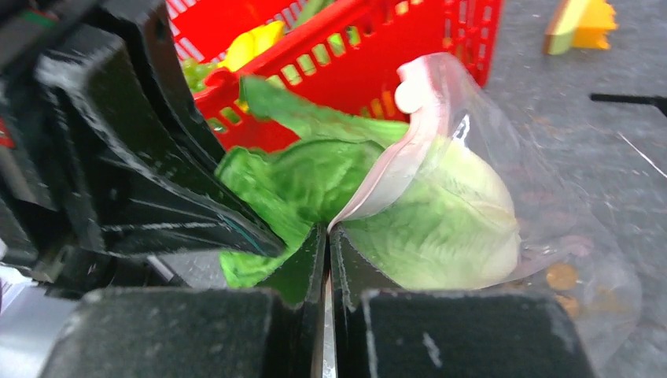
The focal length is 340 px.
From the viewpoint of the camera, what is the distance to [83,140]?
9.9 centimetres

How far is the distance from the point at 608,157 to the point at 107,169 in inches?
17.31

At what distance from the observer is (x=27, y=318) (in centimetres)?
58.8

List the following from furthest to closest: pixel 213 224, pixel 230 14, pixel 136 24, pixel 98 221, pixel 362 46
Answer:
pixel 230 14 > pixel 362 46 > pixel 213 224 > pixel 98 221 > pixel 136 24

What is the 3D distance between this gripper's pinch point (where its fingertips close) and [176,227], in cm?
6.7

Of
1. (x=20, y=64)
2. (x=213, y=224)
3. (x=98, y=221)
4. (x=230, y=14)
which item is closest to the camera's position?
(x=20, y=64)

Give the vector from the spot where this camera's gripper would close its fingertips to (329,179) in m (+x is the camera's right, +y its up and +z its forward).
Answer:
(0.001, 0.022, 0.005)

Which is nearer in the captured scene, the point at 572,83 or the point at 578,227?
the point at 578,227

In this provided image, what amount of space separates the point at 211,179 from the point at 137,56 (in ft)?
0.168

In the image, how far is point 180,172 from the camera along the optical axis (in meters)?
0.123

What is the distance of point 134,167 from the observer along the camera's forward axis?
106 mm

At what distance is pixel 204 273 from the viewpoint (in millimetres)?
484

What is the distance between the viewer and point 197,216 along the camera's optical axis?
147 millimetres

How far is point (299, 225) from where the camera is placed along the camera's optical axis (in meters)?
0.162

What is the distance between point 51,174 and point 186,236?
65 millimetres

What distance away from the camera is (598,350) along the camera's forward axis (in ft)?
0.931

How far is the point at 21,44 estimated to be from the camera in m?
0.078

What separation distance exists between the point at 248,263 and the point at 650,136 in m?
0.420

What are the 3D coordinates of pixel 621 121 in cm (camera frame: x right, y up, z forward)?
(31.5, 7.4, 36.6)

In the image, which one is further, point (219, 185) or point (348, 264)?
point (219, 185)

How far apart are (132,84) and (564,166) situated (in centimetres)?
41.0

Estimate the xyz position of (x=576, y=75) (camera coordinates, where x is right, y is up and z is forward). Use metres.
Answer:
(0.298, 0.139, 0.411)

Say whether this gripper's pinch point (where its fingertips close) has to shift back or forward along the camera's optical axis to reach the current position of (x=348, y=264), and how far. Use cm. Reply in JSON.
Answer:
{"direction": "back", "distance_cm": 5.4}

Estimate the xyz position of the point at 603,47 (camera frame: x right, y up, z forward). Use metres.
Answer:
(0.333, 0.174, 0.412)

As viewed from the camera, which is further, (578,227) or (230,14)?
(230,14)

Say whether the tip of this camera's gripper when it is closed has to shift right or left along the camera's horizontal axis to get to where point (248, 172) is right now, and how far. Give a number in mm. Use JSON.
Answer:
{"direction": "left", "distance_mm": 34}
